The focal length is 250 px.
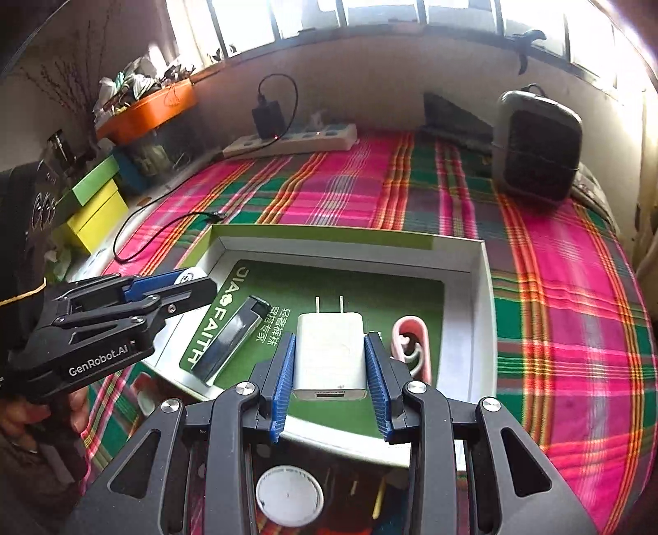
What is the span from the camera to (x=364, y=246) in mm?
193

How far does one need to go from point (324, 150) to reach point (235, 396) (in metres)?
0.392

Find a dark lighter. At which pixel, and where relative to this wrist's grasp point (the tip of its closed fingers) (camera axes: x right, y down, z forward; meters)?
[230, 342], offset (-0.071, 0.011, 0.041)

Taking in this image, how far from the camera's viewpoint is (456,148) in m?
0.336

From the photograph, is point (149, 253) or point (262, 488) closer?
point (262, 488)

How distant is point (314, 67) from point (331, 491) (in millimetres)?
562

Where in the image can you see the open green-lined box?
[481,288]

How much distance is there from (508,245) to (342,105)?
389 millimetres

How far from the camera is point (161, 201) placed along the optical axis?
1.321 ft

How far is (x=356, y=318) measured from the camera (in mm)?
121

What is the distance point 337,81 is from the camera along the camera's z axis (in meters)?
0.366

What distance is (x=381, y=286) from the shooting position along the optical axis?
190 millimetres

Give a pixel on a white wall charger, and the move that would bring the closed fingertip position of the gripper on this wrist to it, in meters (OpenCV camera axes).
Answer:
(330, 350), offset (0.000, -0.003, -0.018)

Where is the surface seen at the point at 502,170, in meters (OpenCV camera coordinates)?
(0.206, -0.125, 0.225)

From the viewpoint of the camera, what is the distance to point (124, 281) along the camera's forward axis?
144mm

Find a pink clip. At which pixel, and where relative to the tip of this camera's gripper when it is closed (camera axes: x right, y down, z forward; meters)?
(411, 346), offset (0.050, 0.006, 0.014)

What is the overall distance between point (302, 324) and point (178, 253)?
237 mm

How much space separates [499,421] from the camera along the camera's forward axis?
2.18 inches

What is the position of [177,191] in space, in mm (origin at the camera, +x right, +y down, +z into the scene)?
(-292, -165, 410)

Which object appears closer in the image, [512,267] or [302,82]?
[512,267]

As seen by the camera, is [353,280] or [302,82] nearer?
[353,280]
